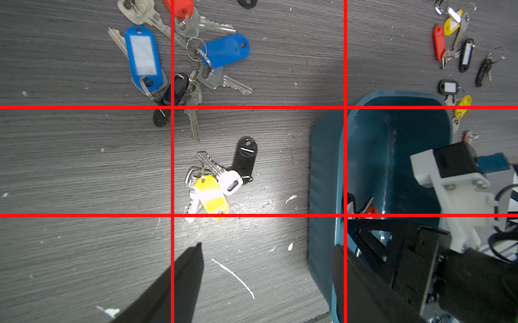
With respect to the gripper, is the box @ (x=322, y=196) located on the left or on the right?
Right
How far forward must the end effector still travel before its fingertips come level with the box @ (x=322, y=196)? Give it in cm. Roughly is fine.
9 cm
